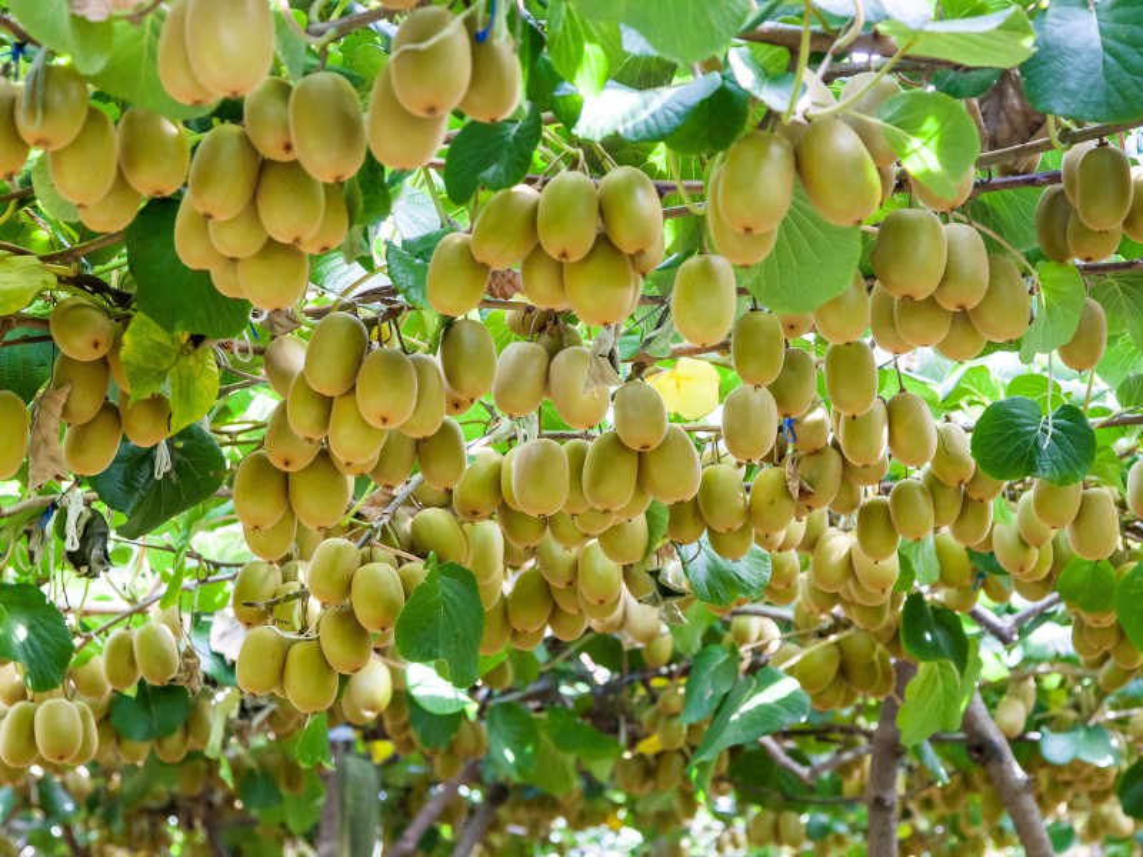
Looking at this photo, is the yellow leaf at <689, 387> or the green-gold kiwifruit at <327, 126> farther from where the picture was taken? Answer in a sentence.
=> For the yellow leaf at <689, 387> versus the green-gold kiwifruit at <327, 126>, the deeper object is the yellow leaf.
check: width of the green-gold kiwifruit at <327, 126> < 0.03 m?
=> No
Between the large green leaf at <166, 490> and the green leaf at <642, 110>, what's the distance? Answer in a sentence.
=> The large green leaf at <166, 490> and the green leaf at <642, 110> sit about 0.7 m from each other.
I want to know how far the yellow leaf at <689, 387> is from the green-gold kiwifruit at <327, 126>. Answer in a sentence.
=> The actual distance between the yellow leaf at <689, 387> and the green-gold kiwifruit at <327, 126> is close to 0.7 m.
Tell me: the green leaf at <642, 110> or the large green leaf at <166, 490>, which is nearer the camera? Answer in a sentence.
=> Comparing the green leaf at <642, 110> with the large green leaf at <166, 490>, the nearer to the camera is the green leaf.
